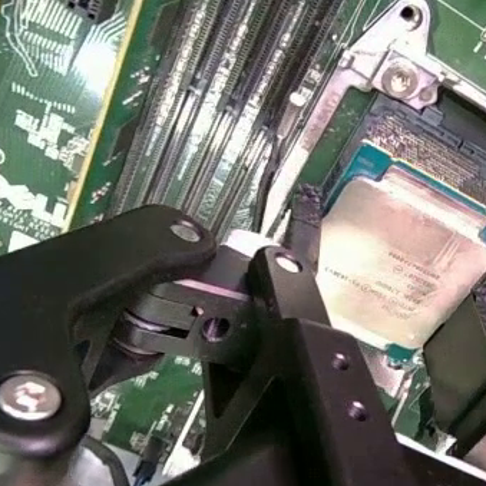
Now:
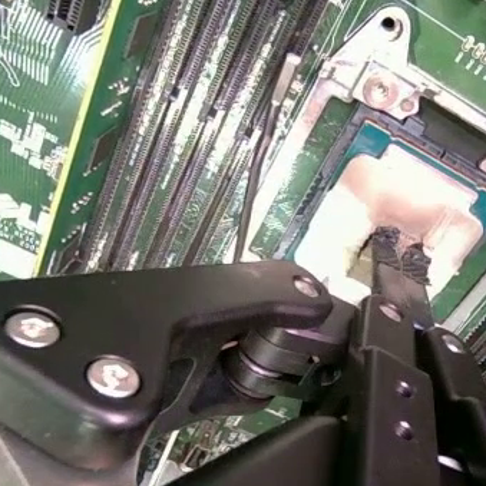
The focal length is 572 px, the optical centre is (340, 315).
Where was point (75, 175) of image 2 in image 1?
[96, 165]
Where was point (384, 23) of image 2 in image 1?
[404, 12]
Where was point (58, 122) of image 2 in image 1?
[75, 113]
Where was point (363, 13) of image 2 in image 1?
[383, 2]
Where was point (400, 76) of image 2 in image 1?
[419, 66]
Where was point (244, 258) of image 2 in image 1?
hidden
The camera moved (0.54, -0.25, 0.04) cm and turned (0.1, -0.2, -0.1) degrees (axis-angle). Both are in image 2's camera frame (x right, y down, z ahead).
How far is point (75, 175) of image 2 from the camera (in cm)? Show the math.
In image 1: (96, 165)
Lens distortion: small
With the camera's turn undone = (96, 165) rotated by (-0.1, 0.2, 0.1) degrees = (99, 166)
Shift in x = 99 - 75 = 24 px
Pixels from centre = 99 - 340 = -241 px
Depth = (focal length * move right - pixels from centre * move ahead) / shift = (572 * 0.54 - (-241) * 0.04) / 24 = (308.88 - (-9.64)) / 24 = 318.52 / 24 = 13.3 cm
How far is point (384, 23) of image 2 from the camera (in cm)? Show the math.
In image 1: (404, 12)
Lens distortion: small
With the camera's turn undone = (404, 12) rotated by (-0.1, 0.2, 0.1) degrees = (406, 13)
Shift in x = 406 - 384 = 22 px
Pixels from centre = 406 - 340 = 66 px
Depth = (focal length * move right - pixels from centre * move ahead) / shift = (572 * 0.54 - 66 * 0.04) / 22 = (308.88 - 2.64) / 22 = 306.24 / 22 = 13.9 cm
